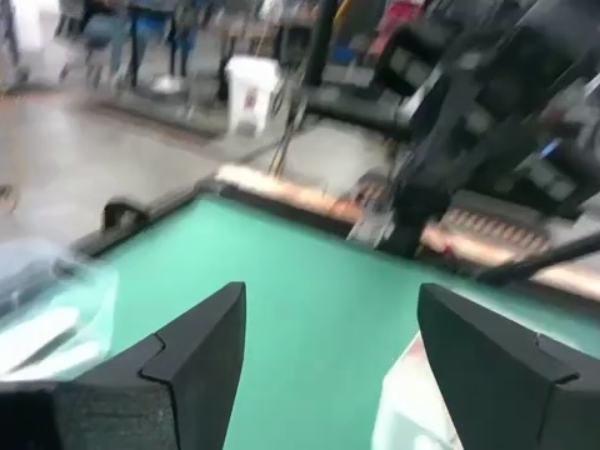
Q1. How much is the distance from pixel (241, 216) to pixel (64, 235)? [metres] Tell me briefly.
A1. ~1.71 m

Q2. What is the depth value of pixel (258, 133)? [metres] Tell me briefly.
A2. Close to 3.94 m.

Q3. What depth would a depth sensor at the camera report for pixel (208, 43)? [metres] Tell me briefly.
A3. Depth: 4.82 m.

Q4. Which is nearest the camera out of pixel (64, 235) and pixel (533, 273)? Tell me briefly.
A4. Pixel (533, 273), it seems.

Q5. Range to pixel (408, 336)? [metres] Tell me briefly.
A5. Somewhere near 0.50 m.

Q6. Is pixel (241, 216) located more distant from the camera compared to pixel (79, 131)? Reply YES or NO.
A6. NO

